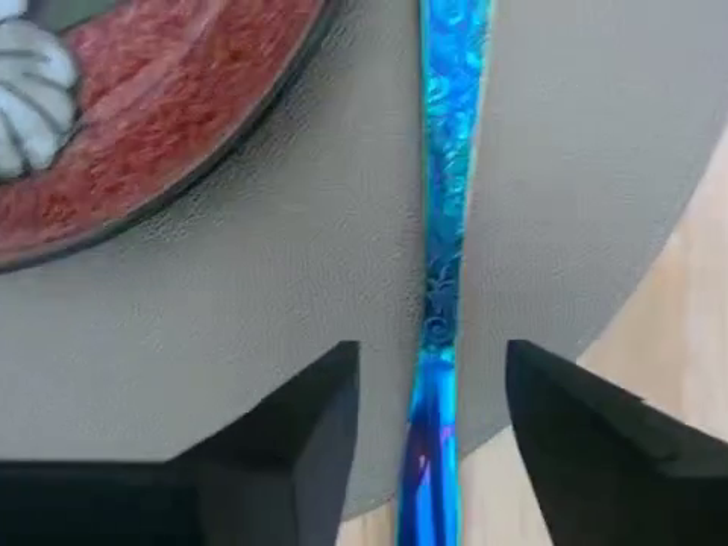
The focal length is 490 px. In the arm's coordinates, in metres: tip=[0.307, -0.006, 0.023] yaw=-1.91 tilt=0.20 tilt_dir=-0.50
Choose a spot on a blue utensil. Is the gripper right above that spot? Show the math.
Blue utensil: pixel (439, 288)
Going straight down, the gripper lands at: (419, 325)
Error right in the image: about 0.006 m
Error up in the image: about 0.011 m
Image right, in the arm's axes = (cos(yaw), sin(yaw)) = (cos(-1.91), sin(-1.91)) = (-0.333, -0.943)
Image up, in the arm's axes = (-sin(yaw), cos(yaw)) = (0.943, -0.333)
Move = error right * image right + error up * image up = 0.006 * (-0.333, -0.943) + 0.011 * (0.943, -0.333) = (0.008, -0.009) m
New position = tip + move = (0.307, -0.006) + (0.008, -0.009) = (0.315, -0.015) m
Length of the move = sqrt(0.008^2 + (-0.009)^2) = 0.012 m
Lined up (within 0.02 m)? 0.012 < 0.02, so yes
